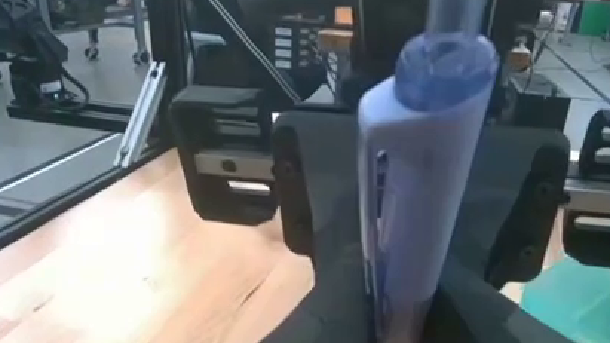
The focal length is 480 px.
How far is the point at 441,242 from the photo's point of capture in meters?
0.073

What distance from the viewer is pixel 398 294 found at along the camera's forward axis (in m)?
0.080

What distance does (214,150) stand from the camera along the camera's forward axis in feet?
0.629

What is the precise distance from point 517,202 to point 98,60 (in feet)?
13.837

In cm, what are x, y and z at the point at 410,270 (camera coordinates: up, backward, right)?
(-1.6, -7.6, 1.7)

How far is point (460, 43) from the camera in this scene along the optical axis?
0.056m

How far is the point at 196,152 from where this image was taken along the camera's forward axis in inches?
7.57

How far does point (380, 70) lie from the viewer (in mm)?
178

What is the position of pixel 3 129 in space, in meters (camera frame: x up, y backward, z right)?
(0.259, -3.223, -1.907)

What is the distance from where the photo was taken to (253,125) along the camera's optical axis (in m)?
0.183

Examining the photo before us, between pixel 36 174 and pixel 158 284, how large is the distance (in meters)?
2.549

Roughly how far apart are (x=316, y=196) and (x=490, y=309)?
82mm

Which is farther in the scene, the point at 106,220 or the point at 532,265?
the point at 106,220

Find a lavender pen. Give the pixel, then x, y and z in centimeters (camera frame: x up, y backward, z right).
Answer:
[423,156], at (0.2, -6.3, 1.6)

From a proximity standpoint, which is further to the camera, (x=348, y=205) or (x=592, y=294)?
(x=592, y=294)

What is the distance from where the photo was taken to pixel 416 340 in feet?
0.290

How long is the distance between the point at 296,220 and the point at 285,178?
0.64 inches

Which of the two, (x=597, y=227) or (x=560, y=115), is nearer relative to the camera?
(x=597, y=227)
